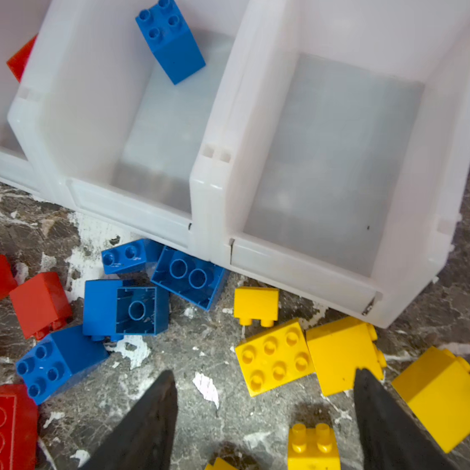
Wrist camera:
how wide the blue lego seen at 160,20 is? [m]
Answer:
0.031m
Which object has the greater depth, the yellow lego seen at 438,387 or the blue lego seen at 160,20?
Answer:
The blue lego is more distant.
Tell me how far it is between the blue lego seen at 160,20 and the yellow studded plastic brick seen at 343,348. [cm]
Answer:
They're about 24.4cm apart.
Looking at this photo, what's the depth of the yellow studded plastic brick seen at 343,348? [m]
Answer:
0.176m, roughly.
